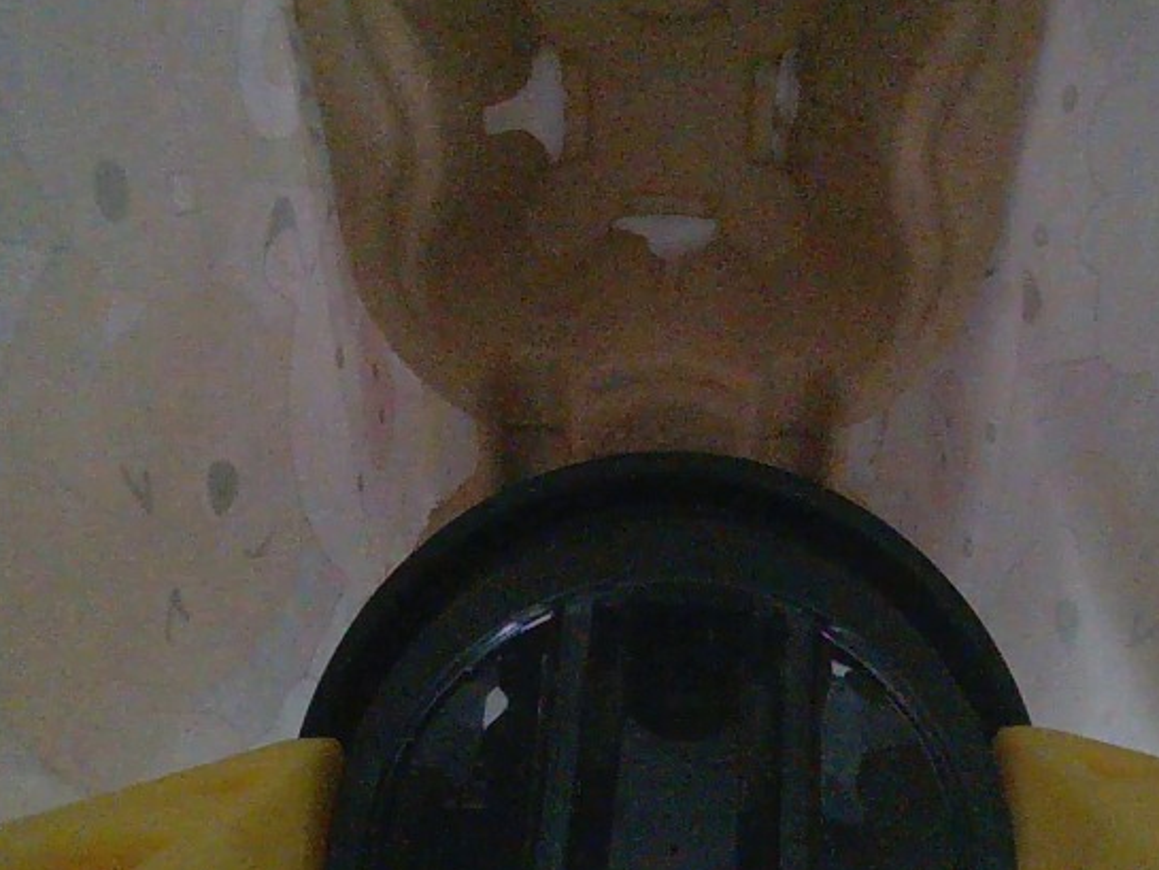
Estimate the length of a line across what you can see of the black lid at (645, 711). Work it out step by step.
True size ≈ 8.3 cm
Opposite edges: (309, 713), (1023, 709)
Size in the image = √((1023 − 309)² + (713 − 709)²) = 714 px
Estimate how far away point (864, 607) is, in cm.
8.9
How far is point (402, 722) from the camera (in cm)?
8.5
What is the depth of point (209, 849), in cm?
6.7
